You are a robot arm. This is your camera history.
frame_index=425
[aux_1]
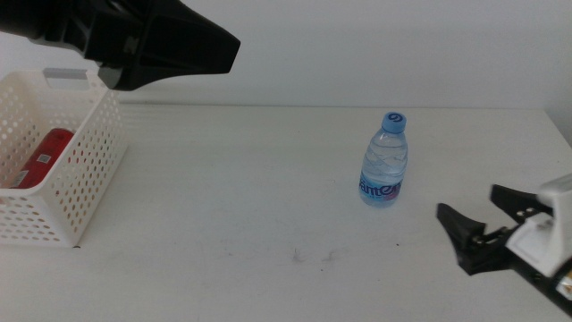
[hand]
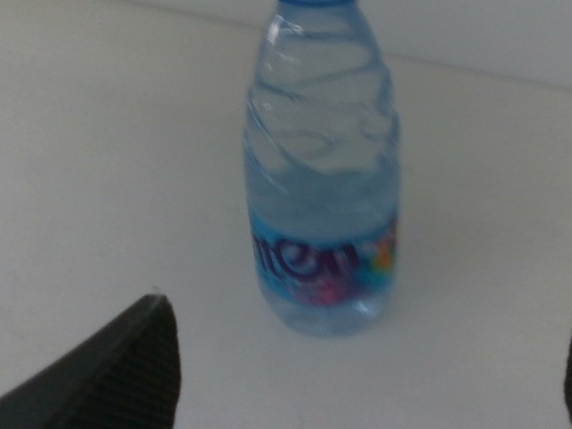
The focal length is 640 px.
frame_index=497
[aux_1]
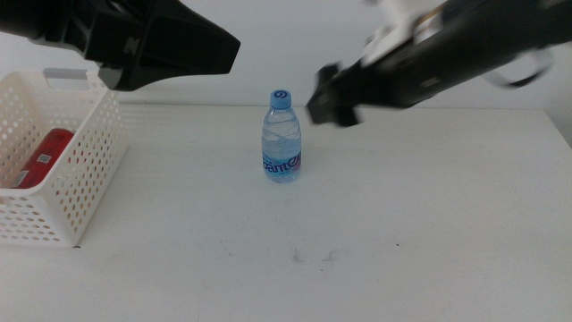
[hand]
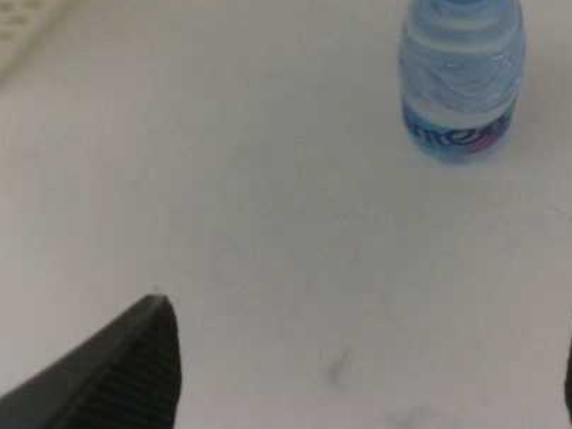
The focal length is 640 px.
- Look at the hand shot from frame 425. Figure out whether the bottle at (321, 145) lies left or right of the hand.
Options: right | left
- left
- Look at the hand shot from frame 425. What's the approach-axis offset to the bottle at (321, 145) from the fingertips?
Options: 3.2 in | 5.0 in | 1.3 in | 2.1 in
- 5.0 in
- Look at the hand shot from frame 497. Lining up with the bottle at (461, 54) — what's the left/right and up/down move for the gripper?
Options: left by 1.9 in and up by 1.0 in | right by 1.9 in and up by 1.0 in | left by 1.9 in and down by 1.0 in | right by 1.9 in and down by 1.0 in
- right by 1.9 in and up by 1.0 in
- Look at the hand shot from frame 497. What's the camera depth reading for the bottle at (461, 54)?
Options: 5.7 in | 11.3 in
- 11.3 in
